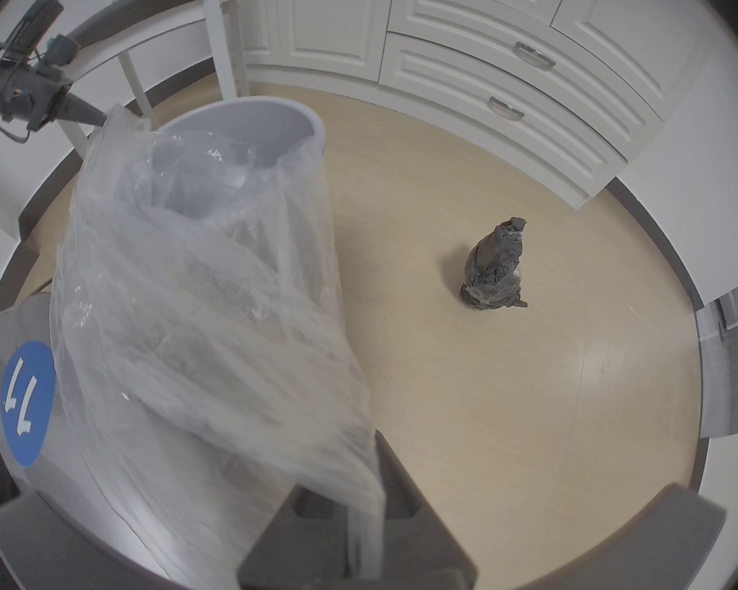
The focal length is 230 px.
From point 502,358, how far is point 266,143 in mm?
497

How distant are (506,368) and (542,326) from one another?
0.474 feet

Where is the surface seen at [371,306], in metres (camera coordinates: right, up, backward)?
(0.005, -0.018, -0.383)

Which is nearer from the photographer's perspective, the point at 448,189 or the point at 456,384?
the point at 456,384

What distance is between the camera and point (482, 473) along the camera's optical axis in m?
0.298

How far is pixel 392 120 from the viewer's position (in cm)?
65.8

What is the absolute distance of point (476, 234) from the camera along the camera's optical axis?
49.0 cm

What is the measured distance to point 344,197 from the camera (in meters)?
0.473

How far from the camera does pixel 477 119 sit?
590 mm

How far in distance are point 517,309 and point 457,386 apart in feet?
0.702

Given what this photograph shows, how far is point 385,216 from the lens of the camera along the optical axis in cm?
46.7

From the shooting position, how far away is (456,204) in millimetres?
520

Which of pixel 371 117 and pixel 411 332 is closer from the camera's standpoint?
pixel 411 332

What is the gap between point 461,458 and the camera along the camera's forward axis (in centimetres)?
30.4

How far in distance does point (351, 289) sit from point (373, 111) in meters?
0.672

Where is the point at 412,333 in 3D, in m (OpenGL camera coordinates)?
(0.073, -0.063, -0.374)

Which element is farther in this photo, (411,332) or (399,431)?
(411,332)

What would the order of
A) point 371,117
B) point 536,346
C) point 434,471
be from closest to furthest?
point 434,471 → point 536,346 → point 371,117

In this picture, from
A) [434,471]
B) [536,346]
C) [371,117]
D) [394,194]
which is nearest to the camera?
[434,471]

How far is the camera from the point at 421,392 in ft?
1.111

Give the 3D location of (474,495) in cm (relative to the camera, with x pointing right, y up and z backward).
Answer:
(18.0, -32.0, -28.1)

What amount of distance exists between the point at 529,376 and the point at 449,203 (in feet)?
1.332
